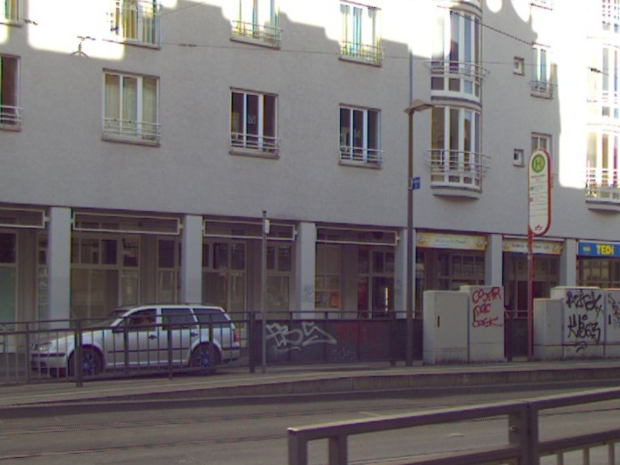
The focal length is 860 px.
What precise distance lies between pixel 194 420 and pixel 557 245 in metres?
20.5

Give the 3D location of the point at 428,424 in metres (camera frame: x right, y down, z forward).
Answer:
(1.35, 2.11, 9.73)

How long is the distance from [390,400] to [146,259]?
13.1 metres

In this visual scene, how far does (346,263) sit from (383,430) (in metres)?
17.7

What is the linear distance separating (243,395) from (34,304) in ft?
40.2

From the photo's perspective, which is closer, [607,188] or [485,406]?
[485,406]

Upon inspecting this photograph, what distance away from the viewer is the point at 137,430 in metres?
9.20

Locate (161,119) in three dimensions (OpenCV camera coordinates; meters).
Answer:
(-3.58, -2.58, 20.75)

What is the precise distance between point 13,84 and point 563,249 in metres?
17.8

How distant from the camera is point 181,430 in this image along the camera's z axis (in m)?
9.22

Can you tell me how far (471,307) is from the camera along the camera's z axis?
1581 cm

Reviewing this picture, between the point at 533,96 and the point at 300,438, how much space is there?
21.2 metres

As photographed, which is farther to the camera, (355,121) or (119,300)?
(355,121)

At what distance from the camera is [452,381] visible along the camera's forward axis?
1327 centimetres

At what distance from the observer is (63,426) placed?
956cm

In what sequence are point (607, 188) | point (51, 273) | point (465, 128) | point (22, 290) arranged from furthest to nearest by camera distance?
point (607, 188) > point (465, 128) > point (22, 290) > point (51, 273)

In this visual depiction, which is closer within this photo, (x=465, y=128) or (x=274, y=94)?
(x=274, y=94)

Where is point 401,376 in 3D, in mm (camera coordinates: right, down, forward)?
(1399, 2109, 13007)

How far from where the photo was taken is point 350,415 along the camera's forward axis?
34.1ft

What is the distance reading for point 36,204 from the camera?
71.6ft

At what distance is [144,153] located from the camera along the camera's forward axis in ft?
67.3

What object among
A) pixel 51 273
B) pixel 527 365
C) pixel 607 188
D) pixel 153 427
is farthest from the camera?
pixel 607 188

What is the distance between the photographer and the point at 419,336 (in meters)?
15.4
